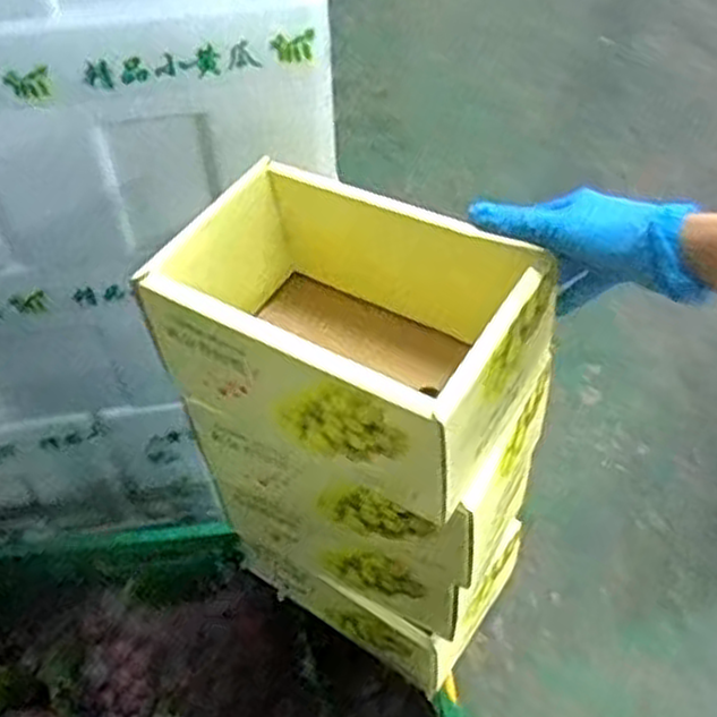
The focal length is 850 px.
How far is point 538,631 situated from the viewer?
1.363 m

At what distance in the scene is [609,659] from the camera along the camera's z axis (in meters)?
1.352

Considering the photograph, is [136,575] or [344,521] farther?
[136,575]

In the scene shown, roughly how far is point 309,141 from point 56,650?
1.884 ft

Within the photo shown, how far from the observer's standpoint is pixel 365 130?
2.211 meters

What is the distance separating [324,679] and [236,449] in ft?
1.140

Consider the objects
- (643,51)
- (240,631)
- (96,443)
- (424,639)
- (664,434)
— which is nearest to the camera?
(424,639)

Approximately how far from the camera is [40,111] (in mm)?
642

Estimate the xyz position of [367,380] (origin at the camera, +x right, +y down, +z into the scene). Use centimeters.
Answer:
(0.5, 1.1, 45.6)

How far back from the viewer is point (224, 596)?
0.885 m

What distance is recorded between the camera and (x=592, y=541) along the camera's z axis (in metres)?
1.478

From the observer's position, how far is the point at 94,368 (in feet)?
2.876

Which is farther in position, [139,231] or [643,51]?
[643,51]

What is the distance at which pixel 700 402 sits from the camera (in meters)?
1.657

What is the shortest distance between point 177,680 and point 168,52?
599 mm

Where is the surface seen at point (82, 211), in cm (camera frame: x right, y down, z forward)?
(-23.6, -12.6, 72.3)

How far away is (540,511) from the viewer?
4.927 ft

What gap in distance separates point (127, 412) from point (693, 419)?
1.154 m

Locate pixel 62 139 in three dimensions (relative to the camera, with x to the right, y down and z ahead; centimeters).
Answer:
(-23.4, -17.3, 66.7)

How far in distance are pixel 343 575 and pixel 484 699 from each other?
27.53 inches

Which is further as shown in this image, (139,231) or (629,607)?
(629,607)

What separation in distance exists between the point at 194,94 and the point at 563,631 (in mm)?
1058

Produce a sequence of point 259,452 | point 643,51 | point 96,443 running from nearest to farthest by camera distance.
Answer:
point 259,452, point 96,443, point 643,51
